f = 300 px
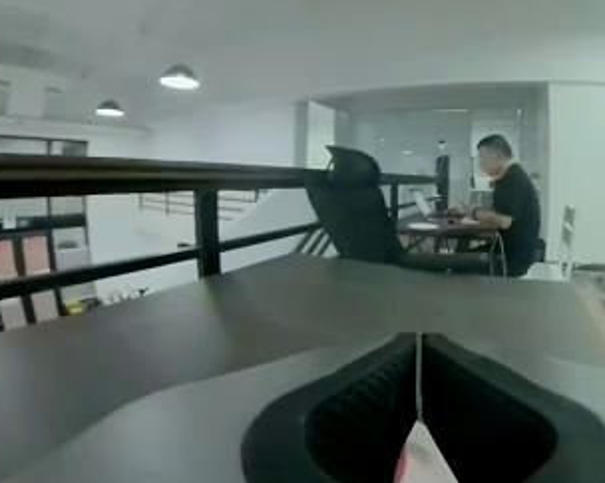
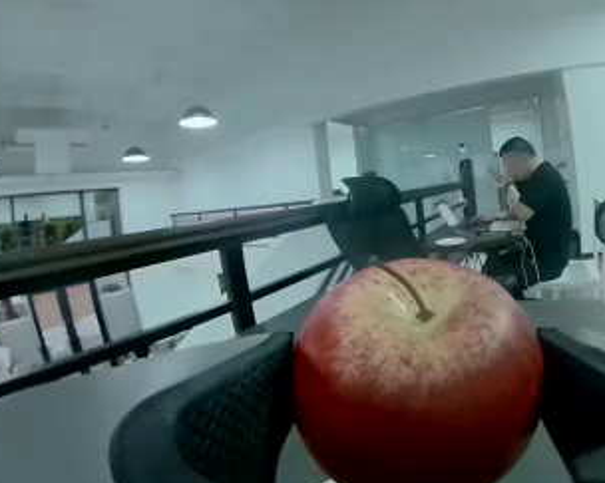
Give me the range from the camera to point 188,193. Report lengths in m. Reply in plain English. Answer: 6.66 m.
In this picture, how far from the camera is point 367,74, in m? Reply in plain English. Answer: Close to 3.36 m.
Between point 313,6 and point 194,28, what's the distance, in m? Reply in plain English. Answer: It comes to 1.59 m.
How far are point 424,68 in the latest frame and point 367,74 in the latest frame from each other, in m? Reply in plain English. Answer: My estimate is 0.78 m.
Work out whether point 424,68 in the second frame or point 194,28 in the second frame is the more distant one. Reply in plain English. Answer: Point 194,28 in the second frame is further.
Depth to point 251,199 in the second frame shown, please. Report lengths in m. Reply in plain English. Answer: Estimated at 5.51 m.
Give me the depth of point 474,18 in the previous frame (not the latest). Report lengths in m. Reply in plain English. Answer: About 2.33 m from the camera.
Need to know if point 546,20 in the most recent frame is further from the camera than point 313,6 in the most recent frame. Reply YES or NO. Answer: NO.
